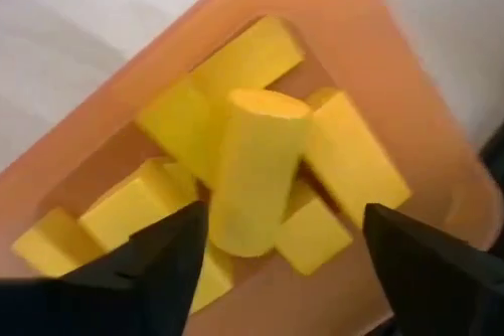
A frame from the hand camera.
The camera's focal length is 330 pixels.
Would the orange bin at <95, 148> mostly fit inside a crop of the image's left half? Yes.
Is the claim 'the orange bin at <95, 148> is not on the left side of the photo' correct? No.
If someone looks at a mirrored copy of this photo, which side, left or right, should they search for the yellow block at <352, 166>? Left.
